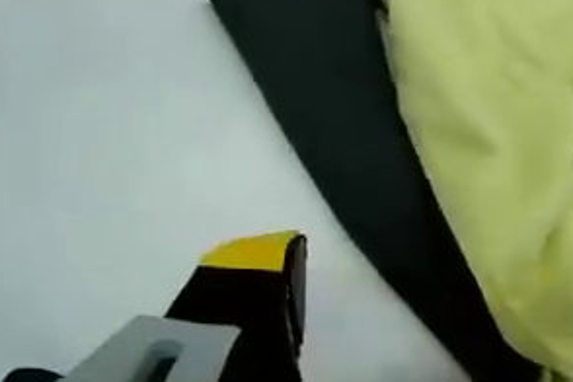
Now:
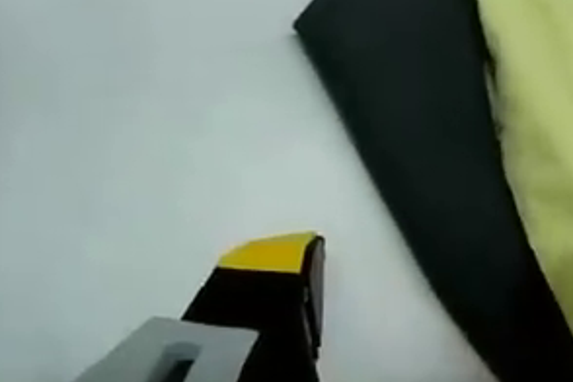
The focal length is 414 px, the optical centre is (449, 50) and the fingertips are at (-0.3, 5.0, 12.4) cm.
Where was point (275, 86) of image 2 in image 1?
[194, 53]
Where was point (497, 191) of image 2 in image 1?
[389, 130]
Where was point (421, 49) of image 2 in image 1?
[319, 4]
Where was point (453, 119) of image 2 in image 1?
[346, 66]
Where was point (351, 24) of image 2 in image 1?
out of view
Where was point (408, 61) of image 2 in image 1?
[306, 16]
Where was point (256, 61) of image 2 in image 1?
[177, 33]
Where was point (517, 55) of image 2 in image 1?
[409, 2]
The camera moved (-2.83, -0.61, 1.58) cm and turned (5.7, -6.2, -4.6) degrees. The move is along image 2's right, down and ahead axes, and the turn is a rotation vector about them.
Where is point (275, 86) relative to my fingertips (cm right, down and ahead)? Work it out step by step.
Same point in image 1: (194, 53)
Lens distortion: too large to triangulate
Depth by eye ≈ 16.6 cm
Right of the camera ≈ -7.4 cm
Down from the camera ≈ 1.6 cm
From the fingertips = (right, down, depth) - fingertips = (-7.4, 1.6, 16.6) - (-0.3, 5.0, 12.4) = (-7.1, -3.4, 4.2) cm
Between the fingers? no
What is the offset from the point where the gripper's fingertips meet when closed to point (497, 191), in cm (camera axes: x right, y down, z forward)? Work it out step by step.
Same point in image 1: (389, 130)
Lens distortion: small
Without the rotation = (389, 130) rotated by (-5.7, 6.2, 4.6) degrees = (425, 169)
Disparity in x = 425 - 497 = -72 px
Pixels from centre = 425 - 449 = -24 px
Depth = (focal length * move right - pixels from centre * move ahead) / disparity = (414 * (-2.83) - (-24) * 1.58) / (-72) = (-1171.62 - (-37.92)) / (-72) = -1133.7 / (-72) = 15.7 cm
Right of the camera ≈ 1.9 cm
Down from the camera ≈ 5.6 cm
From the fingertips = (right, down, depth) - fingertips = (1.9, 5.6, 15.7) - (-0.3, 5.0, 12.4) = (2.2, 0.6, 3.3) cm
Between the fingers? no
